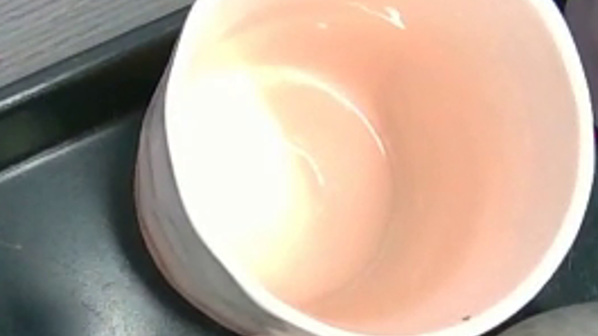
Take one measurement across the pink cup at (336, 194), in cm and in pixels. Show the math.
Physical size ≈ 8.0 cm
Opposite edges: (171, 66), (501, 322)
Apparent size = √((501 − 171)² + (322 − 66)²) = 418 px
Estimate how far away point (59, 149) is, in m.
0.25
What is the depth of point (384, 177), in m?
0.25
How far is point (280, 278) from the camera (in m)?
0.25
